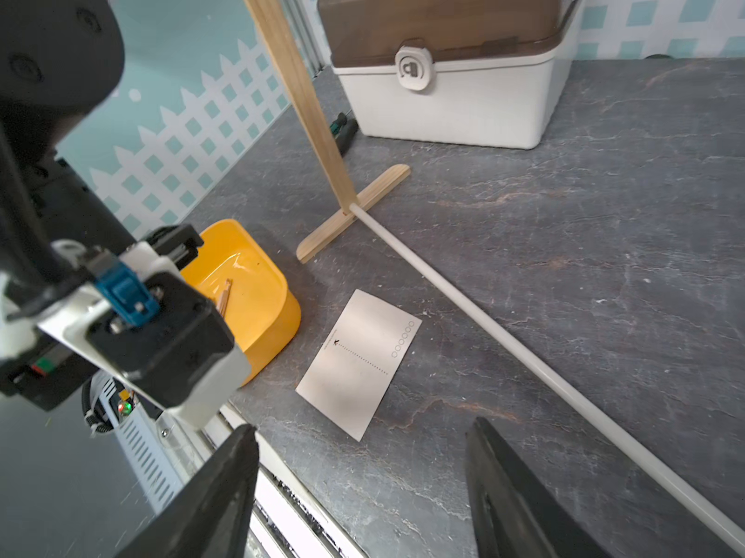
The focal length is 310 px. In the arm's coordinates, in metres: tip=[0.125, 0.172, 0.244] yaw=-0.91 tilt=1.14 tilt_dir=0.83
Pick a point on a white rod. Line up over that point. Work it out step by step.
White rod: pixel (670, 481)
Going straight down, the gripper lands at: (452, 499)
Offset right in the image ≈ 0.154 m
Offset up in the image ≈ 0.008 m
Image right, in the arm's axes = (cos(yaw), sin(yaw)) = (cos(-0.91), sin(-0.91)) = (0.614, -0.790)
Image up, in the arm's axes = (-sin(yaw), cos(yaw)) = (0.790, 0.614)
Move = offset right × image right + offset up × image up = 0.154 × (0.614, -0.790) + 0.008 × (0.790, 0.614) = (0.101, -0.117) m
New position = tip + move = (0.125, 0.172) + (0.101, -0.117) = (0.226, 0.055) m
Length of the move = √(0.101² + (-0.117)²) = 0.155 m
Lined up already (within 0.02 m)? 0.155 ≥ 0.02, so no
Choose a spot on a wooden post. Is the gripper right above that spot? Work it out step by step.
Wooden post: pixel (338, 175)
Going straight down, the gripper lands at: (452, 499)
Offset right in the image ≈ -0.087 m
Offset up in the image ≈ 0.349 m
Image right, in the arm's axes = (cos(yaw), sin(yaw)) = (cos(-0.91), sin(-0.91)) = (0.614, -0.790)
Image up, in the arm's axes = (-sin(yaw), cos(yaw)) = (0.790, 0.614)
Move = offset right × image right + offset up × image up = -0.087 × (0.614, -0.790) + 0.349 × (0.790, 0.614) = (0.222, 0.283) m
New position = tip + move = (0.125, 0.172) + (0.222, 0.283) = (0.347, 0.455) m
Length of the move = √(0.222² + 0.283²) = 0.360 m
Lined up (within 0.02 m)? 0.360 ≥ 0.02, so no
